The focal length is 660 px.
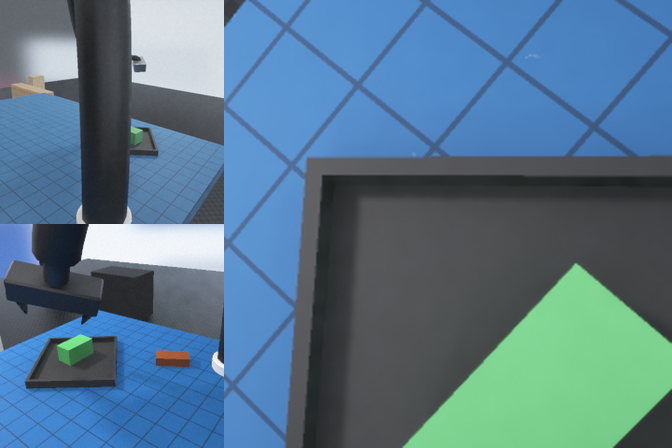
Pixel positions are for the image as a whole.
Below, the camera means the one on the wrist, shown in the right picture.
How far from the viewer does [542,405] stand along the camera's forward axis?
0.17 m

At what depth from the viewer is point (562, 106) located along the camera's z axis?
0.22m

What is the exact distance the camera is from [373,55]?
0.24 metres

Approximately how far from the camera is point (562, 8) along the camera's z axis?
0.23 meters

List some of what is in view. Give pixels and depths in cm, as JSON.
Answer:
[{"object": "block", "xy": [545, 407], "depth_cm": 16.9}]
